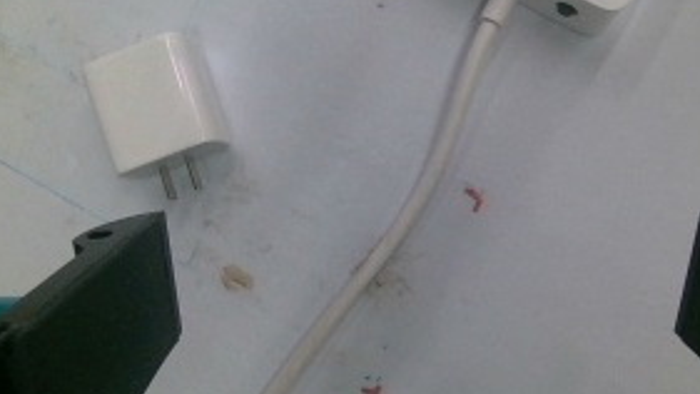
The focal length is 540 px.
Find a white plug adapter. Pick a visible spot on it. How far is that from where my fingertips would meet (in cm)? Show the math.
Where the fingertips would meet: pixel (427, 257), depth ≈ 11.2 cm
White plug adapter: pixel (153, 91), depth ≈ 22.2 cm
Ahead = object depth - fingertip depth = 22.2 - 11.2 = 11.0 cm
Right of the fingertips ≈ -10.3 cm
Down from the fingertips ≈ -6.2 cm
Total distance = √(ahead² + right² + down²) = √(11.0² + (-10.3)² + (-6.2)²) = 16.3 cm
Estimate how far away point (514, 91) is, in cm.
23.1
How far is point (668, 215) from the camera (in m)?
0.226
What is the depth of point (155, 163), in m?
0.228
